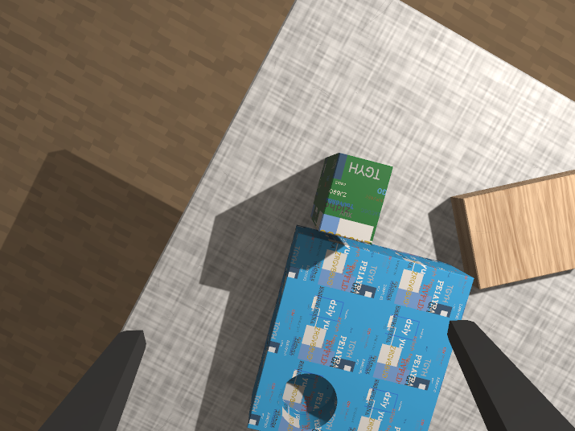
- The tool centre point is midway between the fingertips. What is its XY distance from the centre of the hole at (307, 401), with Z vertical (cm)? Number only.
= 15
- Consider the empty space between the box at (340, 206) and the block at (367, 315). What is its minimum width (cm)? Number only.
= 1
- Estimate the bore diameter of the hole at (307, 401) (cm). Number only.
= 5
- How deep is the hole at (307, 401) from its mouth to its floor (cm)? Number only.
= 3
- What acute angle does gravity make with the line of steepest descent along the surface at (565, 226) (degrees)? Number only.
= 90
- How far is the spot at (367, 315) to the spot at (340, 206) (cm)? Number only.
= 11
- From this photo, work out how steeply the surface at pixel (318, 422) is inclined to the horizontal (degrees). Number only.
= 89
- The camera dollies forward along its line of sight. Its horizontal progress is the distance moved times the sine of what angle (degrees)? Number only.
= 6
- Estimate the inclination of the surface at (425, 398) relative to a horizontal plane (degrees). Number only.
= 0
